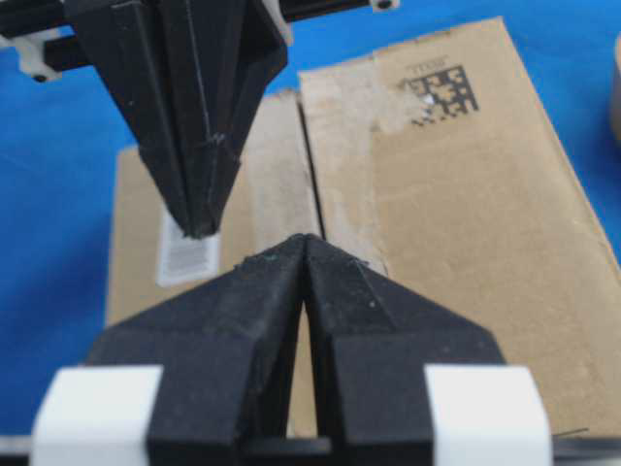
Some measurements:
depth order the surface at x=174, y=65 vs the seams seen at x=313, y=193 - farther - the seams seen at x=313, y=193
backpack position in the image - backpack not found
